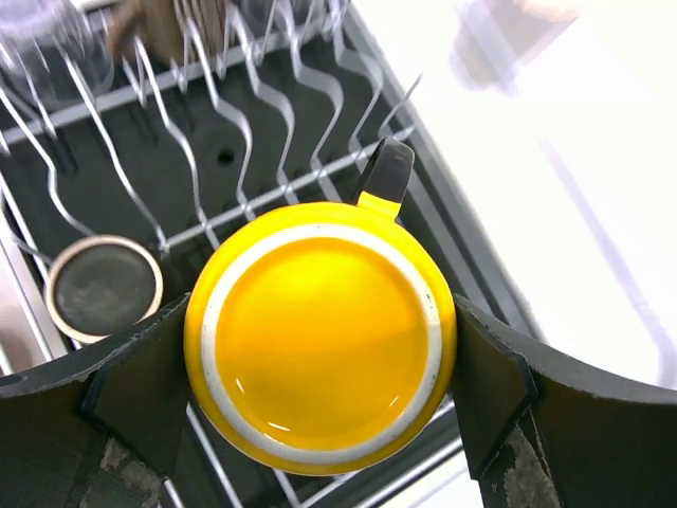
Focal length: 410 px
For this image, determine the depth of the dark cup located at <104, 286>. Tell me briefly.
Approximately 18cm.

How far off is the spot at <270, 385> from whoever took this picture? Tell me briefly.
Its depth is about 12cm.

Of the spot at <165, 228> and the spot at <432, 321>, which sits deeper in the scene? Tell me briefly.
The spot at <165, 228> is the more distant one.

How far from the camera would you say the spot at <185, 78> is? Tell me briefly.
The depth is 30cm.

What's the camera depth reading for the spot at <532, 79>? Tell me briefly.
Maybe 41cm.

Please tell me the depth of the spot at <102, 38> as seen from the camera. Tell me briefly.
Looks like 27cm.

